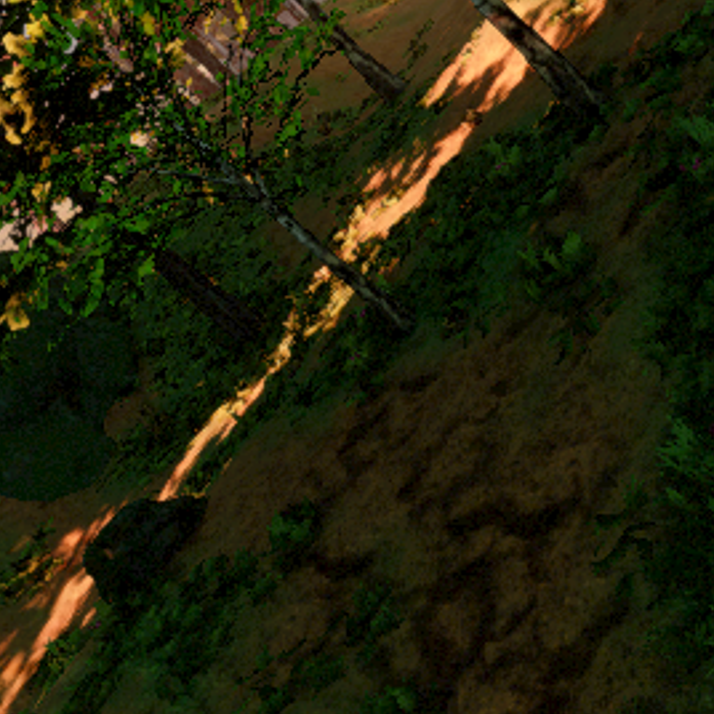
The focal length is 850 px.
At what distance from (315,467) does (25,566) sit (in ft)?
27.9

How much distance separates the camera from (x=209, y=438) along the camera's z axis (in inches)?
551

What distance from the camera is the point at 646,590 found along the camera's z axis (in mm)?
4765

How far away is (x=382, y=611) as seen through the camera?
22.2 ft

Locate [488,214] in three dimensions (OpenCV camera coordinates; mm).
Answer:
(1524, -1679, 9615)

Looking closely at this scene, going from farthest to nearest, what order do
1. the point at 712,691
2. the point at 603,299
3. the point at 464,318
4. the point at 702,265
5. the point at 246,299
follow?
the point at 246,299 > the point at 464,318 > the point at 603,299 > the point at 702,265 > the point at 712,691

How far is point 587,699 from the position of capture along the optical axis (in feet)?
15.2

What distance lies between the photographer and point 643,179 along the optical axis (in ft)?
24.7

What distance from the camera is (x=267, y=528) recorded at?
8279mm

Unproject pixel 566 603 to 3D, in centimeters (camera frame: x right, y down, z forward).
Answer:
(122, 138, 522)

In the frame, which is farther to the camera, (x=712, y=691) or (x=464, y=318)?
(x=464, y=318)

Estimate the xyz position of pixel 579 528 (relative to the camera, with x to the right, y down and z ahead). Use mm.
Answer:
(1404, 1030, 5557)

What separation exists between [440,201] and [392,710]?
7429 mm

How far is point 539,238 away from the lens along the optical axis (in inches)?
342

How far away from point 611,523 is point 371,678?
2111 millimetres

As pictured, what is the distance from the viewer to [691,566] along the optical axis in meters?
4.61

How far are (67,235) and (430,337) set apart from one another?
24.9 feet

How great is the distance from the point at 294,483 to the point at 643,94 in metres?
5.52

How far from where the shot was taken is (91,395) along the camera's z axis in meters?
17.7

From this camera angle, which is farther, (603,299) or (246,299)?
(246,299)

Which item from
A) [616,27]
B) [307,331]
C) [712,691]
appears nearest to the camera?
[712,691]

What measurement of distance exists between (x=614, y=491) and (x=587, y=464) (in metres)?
0.49

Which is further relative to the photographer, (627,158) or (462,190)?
(462,190)
